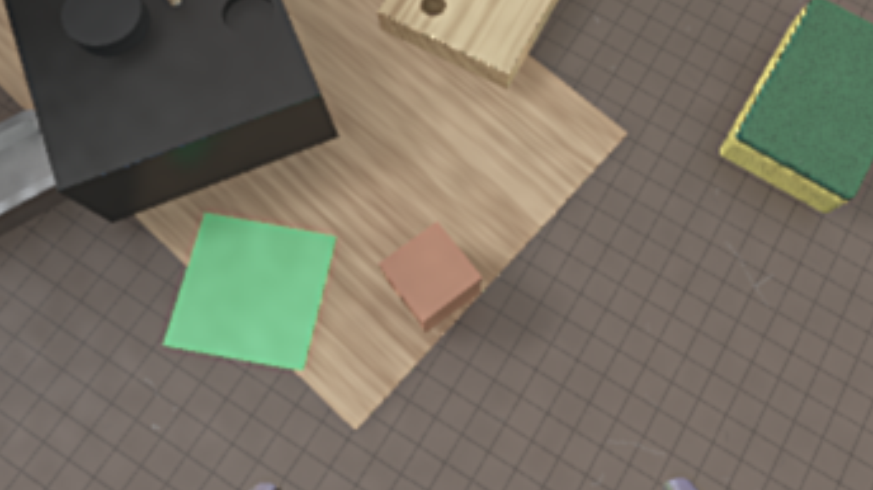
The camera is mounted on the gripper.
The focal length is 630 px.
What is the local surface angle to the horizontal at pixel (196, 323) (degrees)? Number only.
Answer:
0
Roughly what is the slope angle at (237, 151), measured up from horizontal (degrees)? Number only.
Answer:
90
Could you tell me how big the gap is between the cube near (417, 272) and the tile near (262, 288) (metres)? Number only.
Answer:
0.03
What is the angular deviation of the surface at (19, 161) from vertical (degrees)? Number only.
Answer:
90
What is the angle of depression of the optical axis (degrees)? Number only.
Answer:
74
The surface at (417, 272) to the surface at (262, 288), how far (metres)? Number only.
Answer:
0.09
